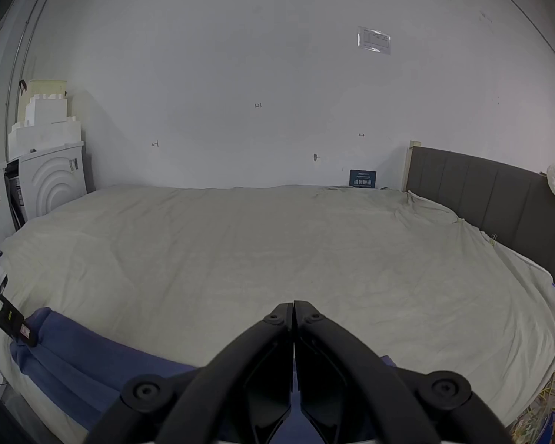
distance camera the surface at 456,122
Tell me briefly.
Answer:
102.6cm or so.
Is the surface at 278,263 more in the foreground than the surface at 400,72? Return a boolean.
Answer:
True
Which is at a greater distance from the camera, the surface at 276,100 or the surface at 263,276? Tell me briefly.
Answer:
I'd go with the surface at 276,100.
